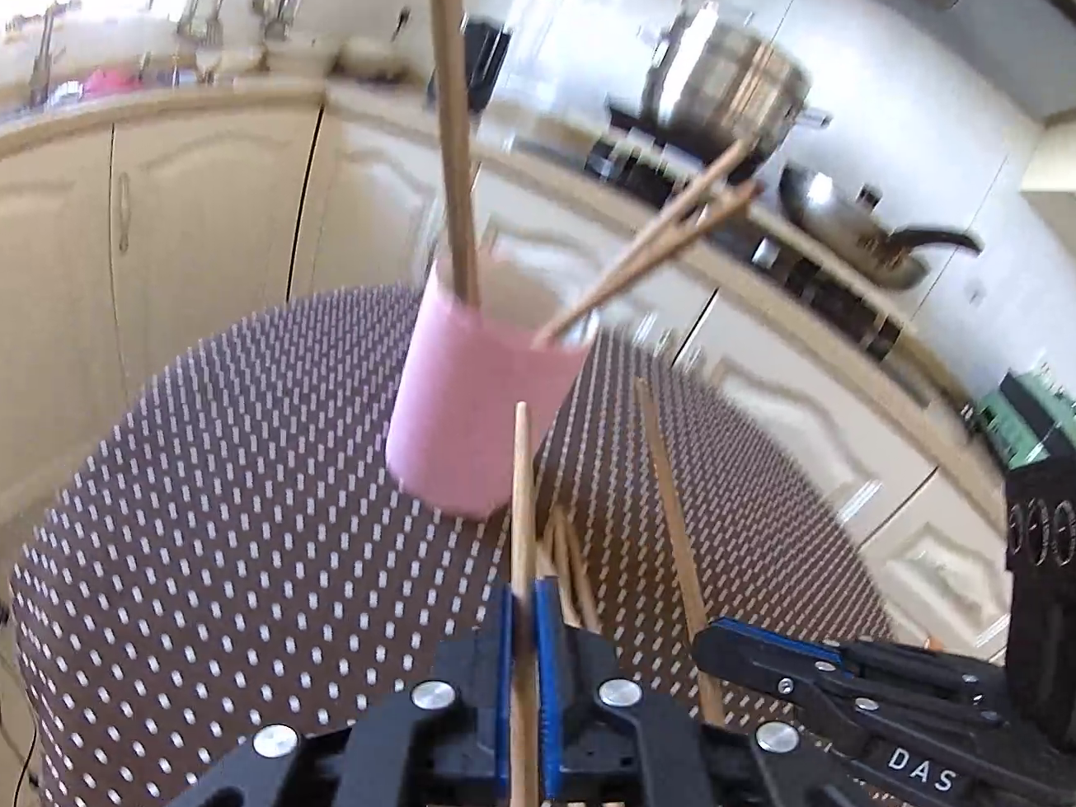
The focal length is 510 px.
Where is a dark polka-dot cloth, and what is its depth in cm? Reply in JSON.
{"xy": [232, 571], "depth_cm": 19.5}
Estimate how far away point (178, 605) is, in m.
0.173
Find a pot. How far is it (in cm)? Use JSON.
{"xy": [717, 80], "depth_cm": 60.4}
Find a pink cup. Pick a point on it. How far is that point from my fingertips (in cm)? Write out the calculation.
Where the fingertips would meet: at (516, 597), depth ≈ 13.1 cm
Pink cup: at (470, 367), depth ≈ 21.4 cm
Forward = object depth - fingertip depth = 21.4 - 13.1 = 8.3 cm
Right of the fingertips ≈ -2.0 cm
Down from the fingertips ≈ -7.7 cm
Distance = √(forward² + right² + down²) = √(8.3² + (-2.0)² + (-7.7)²) = 11.5 cm
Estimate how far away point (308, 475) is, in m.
0.247
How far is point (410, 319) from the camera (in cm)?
38.5
